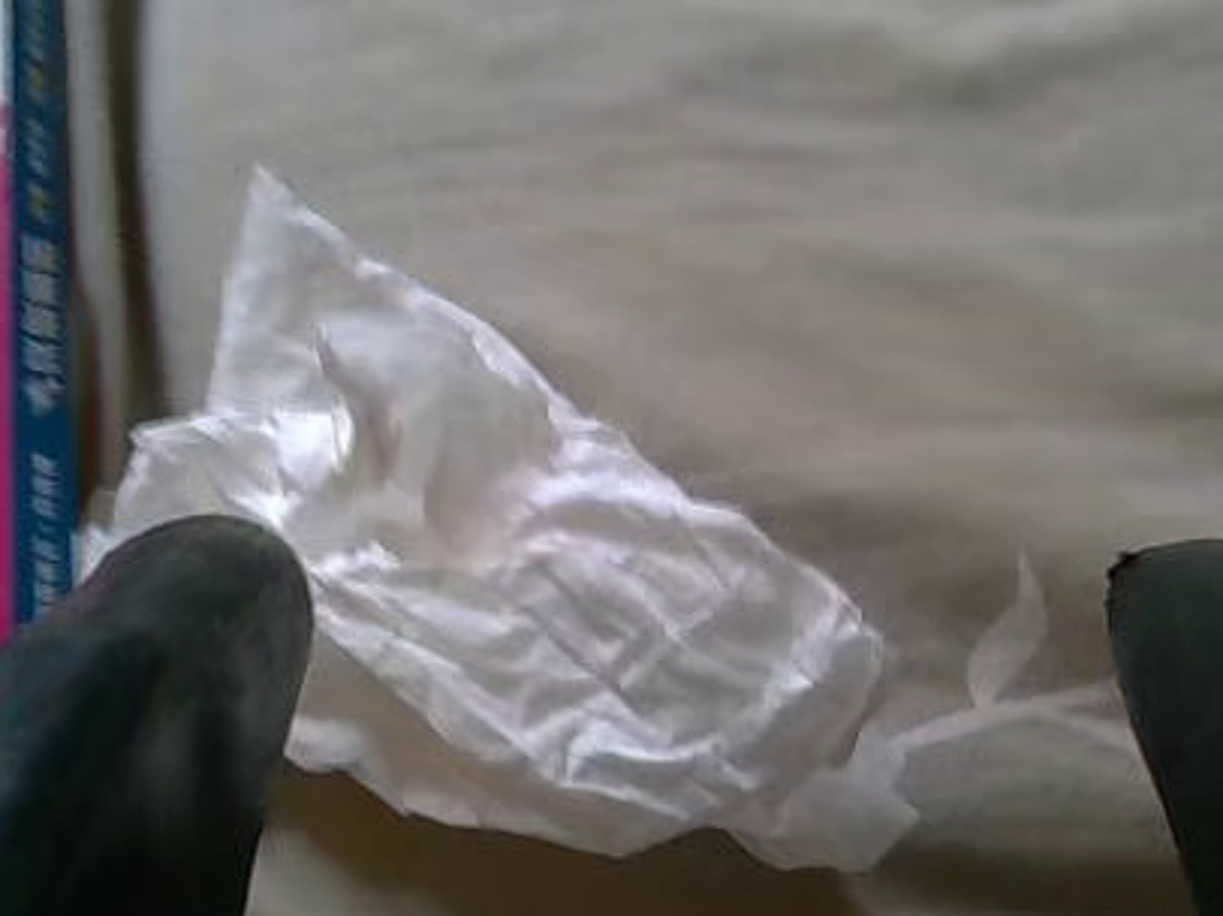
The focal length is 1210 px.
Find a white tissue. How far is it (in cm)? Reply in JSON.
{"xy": [567, 652], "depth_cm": 14.0}
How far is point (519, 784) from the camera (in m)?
0.144
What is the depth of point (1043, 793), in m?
0.169
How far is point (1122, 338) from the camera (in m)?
0.188
